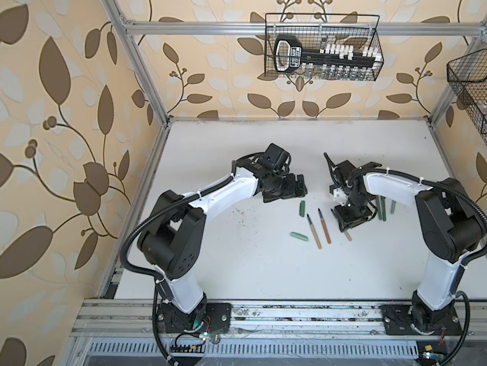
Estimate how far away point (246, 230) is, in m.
0.926
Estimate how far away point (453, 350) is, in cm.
69.1
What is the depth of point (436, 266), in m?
0.568
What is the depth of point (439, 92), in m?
1.161
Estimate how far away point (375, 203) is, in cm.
96.7
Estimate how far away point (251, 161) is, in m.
0.687
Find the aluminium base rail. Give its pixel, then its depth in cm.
(101, 321), 76.5 cm
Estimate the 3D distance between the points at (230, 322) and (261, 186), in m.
0.398
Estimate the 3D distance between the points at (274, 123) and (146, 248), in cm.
82.6
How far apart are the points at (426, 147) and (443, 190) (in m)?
0.660
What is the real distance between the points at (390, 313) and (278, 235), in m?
0.372
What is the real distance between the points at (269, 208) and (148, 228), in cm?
51.7
